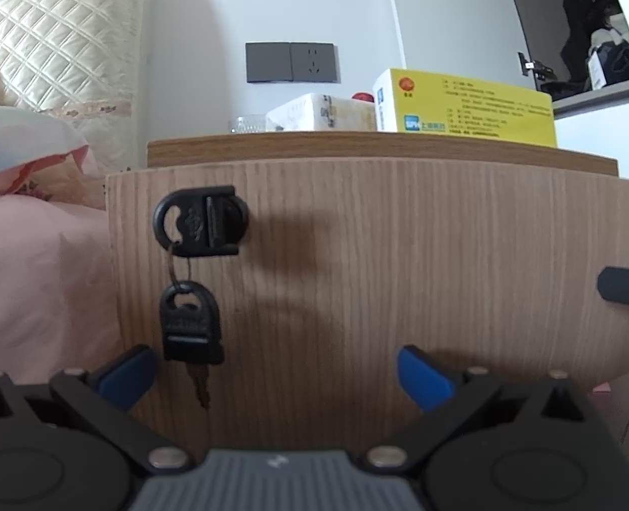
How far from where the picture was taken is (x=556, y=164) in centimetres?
24.9

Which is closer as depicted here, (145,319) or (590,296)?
(145,319)

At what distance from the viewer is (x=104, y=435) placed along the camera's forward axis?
0.060 m

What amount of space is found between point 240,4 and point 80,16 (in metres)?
0.320

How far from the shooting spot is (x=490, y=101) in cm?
25.5

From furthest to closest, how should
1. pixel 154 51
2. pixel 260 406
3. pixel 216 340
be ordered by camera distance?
pixel 154 51 > pixel 260 406 > pixel 216 340

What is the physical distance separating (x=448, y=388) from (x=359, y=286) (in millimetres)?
62

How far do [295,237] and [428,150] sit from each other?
133 millimetres

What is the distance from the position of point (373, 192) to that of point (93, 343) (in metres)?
0.250

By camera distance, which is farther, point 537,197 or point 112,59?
point 112,59

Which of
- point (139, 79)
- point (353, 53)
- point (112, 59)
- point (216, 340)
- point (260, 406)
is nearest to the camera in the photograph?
point (216, 340)

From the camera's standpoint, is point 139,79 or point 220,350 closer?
point 220,350

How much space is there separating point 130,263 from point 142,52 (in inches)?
23.29

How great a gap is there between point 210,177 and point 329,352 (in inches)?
3.36

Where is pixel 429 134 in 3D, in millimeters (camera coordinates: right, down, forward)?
(77, -79, 228)

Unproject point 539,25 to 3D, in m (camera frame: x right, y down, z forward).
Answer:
(0.613, -0.603, 0.707)

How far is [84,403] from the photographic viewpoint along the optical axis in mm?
69

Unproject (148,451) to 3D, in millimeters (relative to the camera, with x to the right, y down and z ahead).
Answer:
(-30, 37, 58)

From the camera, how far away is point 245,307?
14.5cm

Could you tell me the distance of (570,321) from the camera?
0.548 feet

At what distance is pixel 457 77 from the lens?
249mm

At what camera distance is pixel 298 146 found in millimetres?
216

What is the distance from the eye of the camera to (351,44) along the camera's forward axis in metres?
0.668
